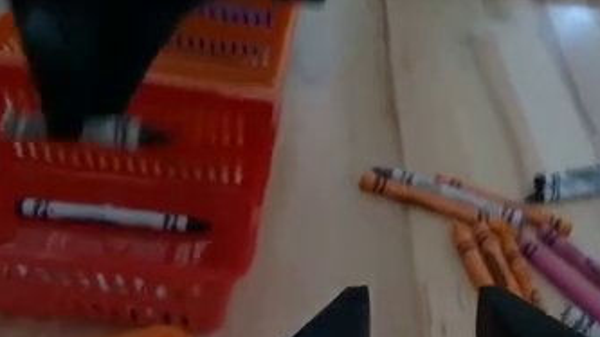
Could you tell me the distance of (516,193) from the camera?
1.121 feet

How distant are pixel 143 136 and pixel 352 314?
0.24 m

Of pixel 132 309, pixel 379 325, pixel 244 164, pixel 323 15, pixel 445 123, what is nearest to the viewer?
pixel 132 309

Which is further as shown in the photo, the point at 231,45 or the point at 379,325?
the point at 231,45

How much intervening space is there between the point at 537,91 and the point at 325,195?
0.685ft

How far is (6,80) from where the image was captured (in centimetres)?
29.6

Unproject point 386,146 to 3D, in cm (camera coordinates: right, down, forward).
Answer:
(5.5, -1.3, 36.5)

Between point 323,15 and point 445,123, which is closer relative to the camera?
point 445,123

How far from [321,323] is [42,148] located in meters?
0.27

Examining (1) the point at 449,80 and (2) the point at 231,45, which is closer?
(2) the point at 231,45

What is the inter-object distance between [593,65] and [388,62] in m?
0.18

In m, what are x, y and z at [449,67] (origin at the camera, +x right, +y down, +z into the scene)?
(0.114, -0.076, 0.443)

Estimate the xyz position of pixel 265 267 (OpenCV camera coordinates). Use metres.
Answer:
(-0.016, 0.048, 0.286)

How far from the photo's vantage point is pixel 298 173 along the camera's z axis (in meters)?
0.34

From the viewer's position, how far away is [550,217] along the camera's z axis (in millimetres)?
319

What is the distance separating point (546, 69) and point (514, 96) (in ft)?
0.19

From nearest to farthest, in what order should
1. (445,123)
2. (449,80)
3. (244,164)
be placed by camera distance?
1. (244,164)
2. (445,123)
3. (449,80)

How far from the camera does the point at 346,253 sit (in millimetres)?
297

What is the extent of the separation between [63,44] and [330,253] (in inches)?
6.17

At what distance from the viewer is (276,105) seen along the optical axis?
28.9 cm

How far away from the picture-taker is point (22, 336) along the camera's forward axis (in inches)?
9.82

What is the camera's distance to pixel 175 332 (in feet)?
0.63

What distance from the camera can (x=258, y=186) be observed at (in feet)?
0.81
